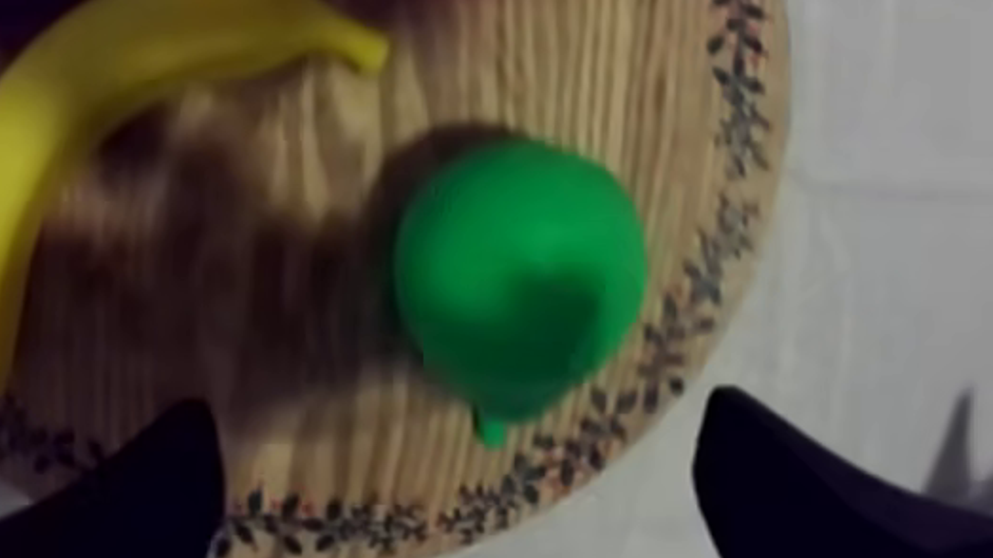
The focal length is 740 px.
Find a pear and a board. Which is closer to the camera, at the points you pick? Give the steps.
Pear: at (519, 278), depth ≈ 18.0 cm
Board: at (663, 67), depth ≈ 23.5 cm
Comparison: 18.0 < 23.5
Answer: pear
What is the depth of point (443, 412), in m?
0.240
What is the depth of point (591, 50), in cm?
23.0
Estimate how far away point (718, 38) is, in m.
0.234
